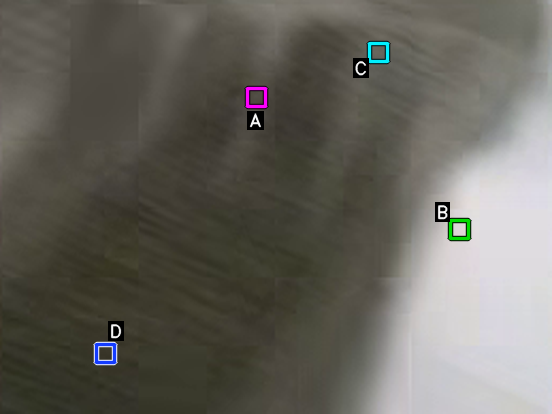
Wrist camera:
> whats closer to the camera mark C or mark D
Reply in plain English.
Mark D is in front.
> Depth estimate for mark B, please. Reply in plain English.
Estimated at 24.1 cm.
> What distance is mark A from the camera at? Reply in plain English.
About 25.7 cm.
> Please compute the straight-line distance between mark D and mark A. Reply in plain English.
It comes to 11.0 cm.
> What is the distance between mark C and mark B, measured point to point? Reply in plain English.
I get 9.1 cm.
